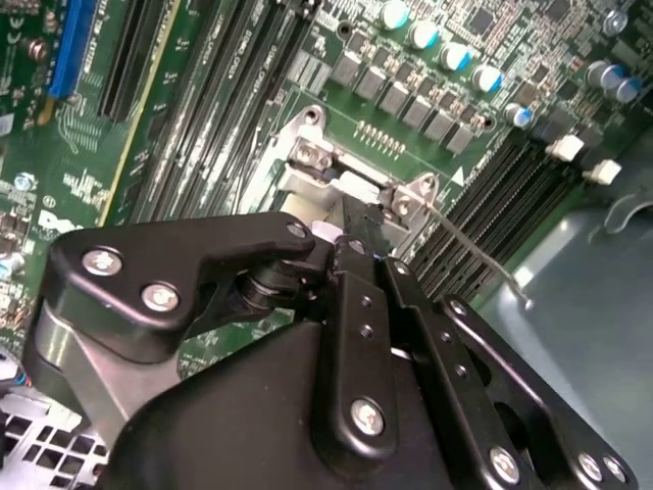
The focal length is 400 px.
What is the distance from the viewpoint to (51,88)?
14.1 centimetres

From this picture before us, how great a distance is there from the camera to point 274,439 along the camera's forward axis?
0.197 feet

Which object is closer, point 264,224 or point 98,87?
point 264,224

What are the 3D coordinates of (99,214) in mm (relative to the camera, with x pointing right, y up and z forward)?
(-100, 12, 177)

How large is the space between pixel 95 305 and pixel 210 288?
34mm

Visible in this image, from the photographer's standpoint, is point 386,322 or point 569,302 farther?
point 569,302

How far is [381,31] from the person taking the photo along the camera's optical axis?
0.468 feet

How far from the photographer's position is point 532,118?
15.7 centimetres

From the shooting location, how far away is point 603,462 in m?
0.084

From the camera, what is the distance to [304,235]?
11.9 centimetres

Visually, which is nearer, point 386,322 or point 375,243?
point 386,322

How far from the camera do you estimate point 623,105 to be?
0.512 feet

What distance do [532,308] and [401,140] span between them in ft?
0.316

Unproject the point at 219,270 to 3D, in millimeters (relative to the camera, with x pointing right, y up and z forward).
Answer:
(-24, -6, 91)

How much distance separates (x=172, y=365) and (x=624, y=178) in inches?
7.12

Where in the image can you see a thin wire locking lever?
(480, 250)

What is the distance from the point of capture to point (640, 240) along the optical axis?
14.9 centimetres

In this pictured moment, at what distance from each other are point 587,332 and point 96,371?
0.535 ft
